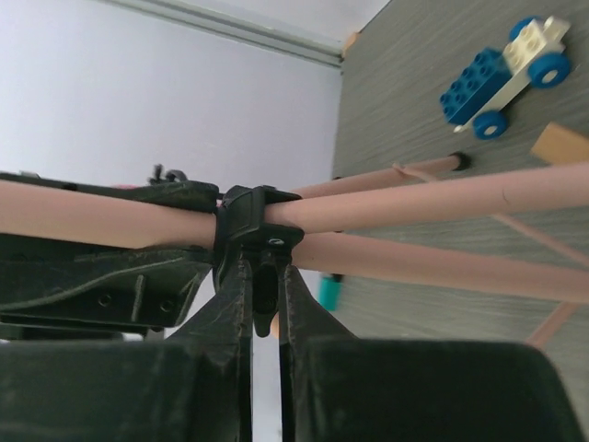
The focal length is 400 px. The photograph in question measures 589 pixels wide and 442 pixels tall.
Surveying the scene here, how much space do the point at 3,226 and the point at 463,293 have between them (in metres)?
0.380

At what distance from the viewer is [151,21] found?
722mm

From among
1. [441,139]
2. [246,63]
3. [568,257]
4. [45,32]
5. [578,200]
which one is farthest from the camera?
[246,63]

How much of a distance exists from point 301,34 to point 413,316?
0.597m

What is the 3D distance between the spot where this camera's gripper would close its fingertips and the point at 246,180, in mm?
636

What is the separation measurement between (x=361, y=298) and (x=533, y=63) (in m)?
0.357

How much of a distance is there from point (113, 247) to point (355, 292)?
474mm

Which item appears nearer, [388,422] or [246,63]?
[388,422]

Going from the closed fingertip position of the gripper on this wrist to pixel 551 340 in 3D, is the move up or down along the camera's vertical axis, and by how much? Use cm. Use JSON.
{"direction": "down", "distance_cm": 7.0}

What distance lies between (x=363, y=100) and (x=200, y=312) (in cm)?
62.5

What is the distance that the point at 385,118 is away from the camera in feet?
1.937

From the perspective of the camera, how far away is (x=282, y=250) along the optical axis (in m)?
0.149

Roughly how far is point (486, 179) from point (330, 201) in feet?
0.168

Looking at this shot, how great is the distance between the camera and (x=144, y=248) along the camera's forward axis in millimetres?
154

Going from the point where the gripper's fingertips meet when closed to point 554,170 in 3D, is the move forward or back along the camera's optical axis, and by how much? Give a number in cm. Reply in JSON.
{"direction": "back", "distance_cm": 2.2}

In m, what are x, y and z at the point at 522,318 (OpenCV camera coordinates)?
(0.186, 0.079, 0.330)

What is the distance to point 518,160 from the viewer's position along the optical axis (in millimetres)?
359

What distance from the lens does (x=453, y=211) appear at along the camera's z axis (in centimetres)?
13.3

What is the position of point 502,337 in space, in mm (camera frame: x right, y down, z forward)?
(178, 100, 345)

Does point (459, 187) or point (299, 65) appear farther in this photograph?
point (299, 65)

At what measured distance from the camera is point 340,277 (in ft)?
2.116

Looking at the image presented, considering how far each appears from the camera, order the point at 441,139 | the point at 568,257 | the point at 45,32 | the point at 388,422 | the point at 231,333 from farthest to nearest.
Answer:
the point at 45,32 → the point at 441,139 → the point at 568,257 → the point at 231,333 → the point at 388,422

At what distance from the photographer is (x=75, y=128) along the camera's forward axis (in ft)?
2.181

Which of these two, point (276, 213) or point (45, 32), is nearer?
point (276, 213)

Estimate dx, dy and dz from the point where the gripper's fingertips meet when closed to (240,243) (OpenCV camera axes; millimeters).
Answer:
(-10, -12, -2)

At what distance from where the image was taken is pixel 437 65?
492 millimetres

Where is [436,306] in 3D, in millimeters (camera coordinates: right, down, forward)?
(151, 91, 428)
